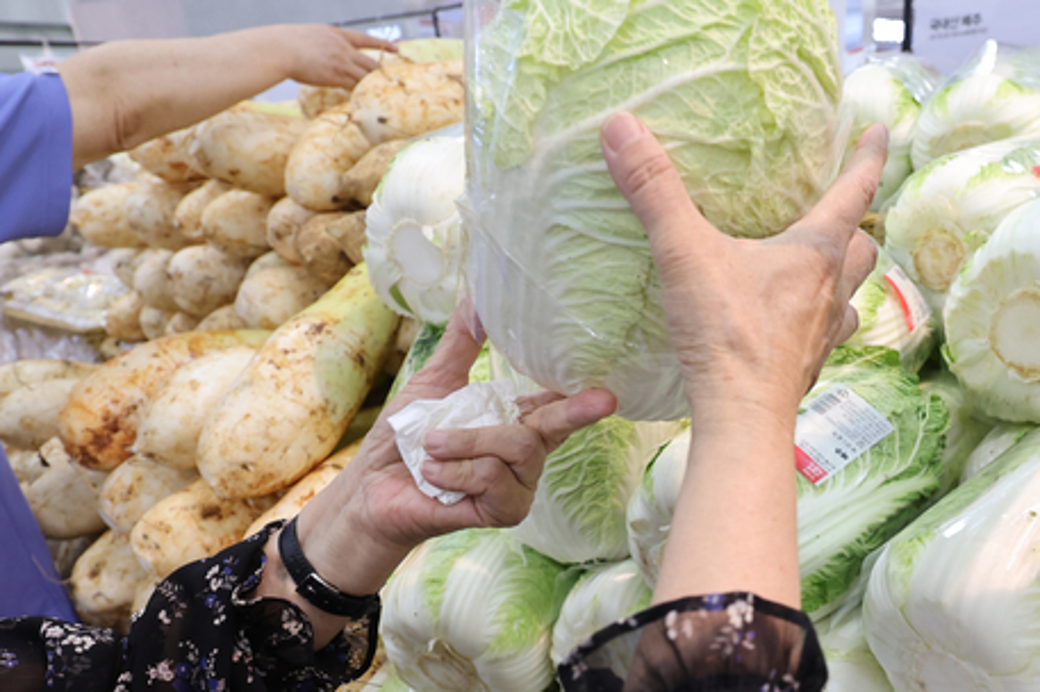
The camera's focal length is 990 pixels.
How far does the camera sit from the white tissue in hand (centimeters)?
I'd estimate 59.2cm.

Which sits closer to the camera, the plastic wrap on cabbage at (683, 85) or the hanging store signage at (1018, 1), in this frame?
Looks like the plastic wrap on cabbage.

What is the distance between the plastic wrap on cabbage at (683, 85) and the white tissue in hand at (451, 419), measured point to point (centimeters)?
Close to 23.9cm.

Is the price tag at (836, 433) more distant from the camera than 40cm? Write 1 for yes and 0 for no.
1

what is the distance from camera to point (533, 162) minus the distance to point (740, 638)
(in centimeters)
Roughly 11.5cm farther from the camera.

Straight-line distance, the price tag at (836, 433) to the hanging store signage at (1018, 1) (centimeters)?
Around 75.7cm.

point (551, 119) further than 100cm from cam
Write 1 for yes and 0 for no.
0

